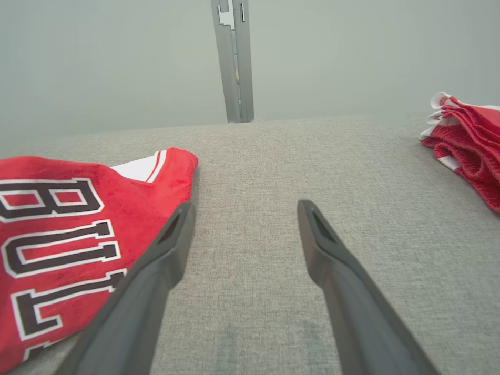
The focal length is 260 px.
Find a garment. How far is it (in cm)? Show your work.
Pixel: (29, 229)
Edges: (42, 157), (53, 343)
Apparent size = sqrt((53 - 42)^2 + (343 - 157)^2) = 186 px
Real size ≈ 11.4 cm
Depth = focal length * real size / apparent size = 260 * 11.4 / 186 = 15.9 cm
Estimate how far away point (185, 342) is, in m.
0.153
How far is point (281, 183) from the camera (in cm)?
25.6
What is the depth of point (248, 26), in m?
0.572
